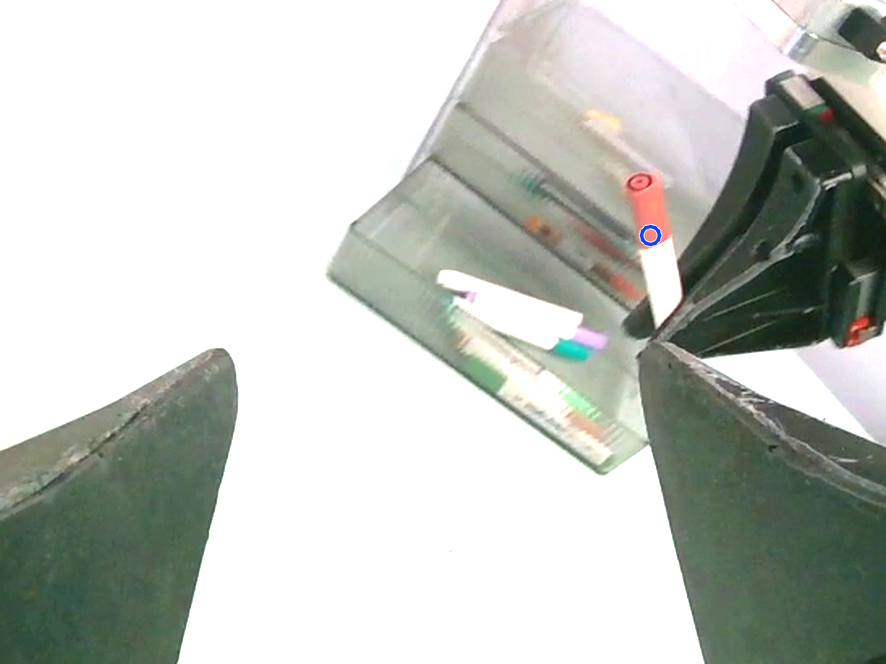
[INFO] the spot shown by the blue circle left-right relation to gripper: right
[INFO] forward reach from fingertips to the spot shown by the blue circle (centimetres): 10
